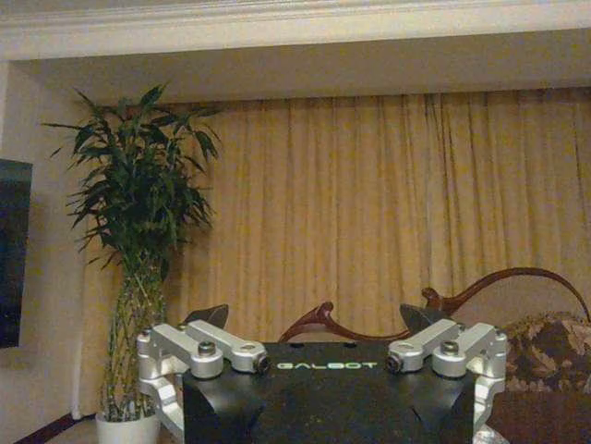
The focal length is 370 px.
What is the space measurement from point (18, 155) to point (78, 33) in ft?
2.597

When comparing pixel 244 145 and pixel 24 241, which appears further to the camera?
pixel 244 145

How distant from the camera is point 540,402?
0.721 m

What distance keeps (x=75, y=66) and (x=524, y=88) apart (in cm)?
290.7

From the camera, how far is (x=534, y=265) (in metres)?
2.447

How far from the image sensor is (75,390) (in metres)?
2.546

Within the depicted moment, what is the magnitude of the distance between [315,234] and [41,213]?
178.7 centimetres

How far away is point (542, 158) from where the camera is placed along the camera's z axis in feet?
8.308

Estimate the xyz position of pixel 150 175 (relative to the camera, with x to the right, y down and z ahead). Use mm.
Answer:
(-784, -271, 1939)

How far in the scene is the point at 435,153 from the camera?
2595mm

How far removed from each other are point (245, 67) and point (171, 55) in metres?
0.417

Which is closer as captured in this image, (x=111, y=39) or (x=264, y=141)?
(x=111, y=39)

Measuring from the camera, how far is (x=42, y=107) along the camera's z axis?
7.580 ft

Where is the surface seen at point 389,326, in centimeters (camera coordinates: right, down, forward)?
(63.4, 69.2, 248.6)

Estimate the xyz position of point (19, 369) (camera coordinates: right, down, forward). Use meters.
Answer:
(-1.634, 0.847, 2.127)

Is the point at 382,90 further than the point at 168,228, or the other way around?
the point at 382,90

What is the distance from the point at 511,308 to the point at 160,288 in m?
1.874

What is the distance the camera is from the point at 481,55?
204.4cm

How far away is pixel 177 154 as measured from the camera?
2.208m

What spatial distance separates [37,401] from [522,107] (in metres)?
3.800

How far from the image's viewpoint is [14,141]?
6.899 feet
